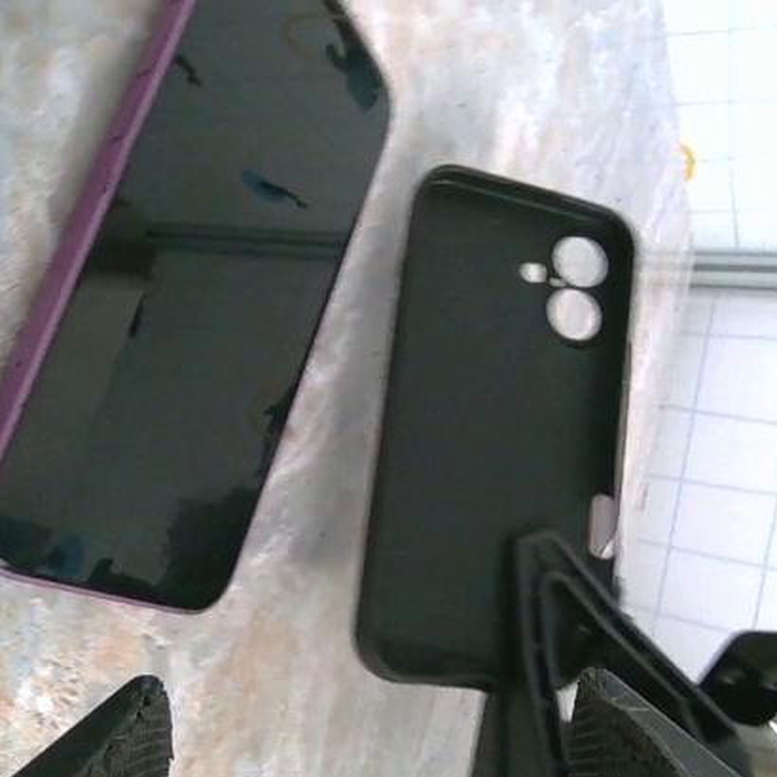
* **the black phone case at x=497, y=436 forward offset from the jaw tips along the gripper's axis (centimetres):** 12.6
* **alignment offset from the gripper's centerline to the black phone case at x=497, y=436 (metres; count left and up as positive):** [-0.038, -0.021]
